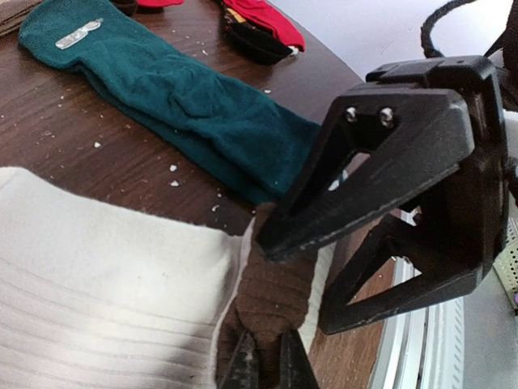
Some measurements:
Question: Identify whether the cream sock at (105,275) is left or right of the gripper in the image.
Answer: left

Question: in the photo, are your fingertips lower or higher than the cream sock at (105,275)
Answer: lower

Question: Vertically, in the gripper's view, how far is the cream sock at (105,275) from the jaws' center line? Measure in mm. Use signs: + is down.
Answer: -25

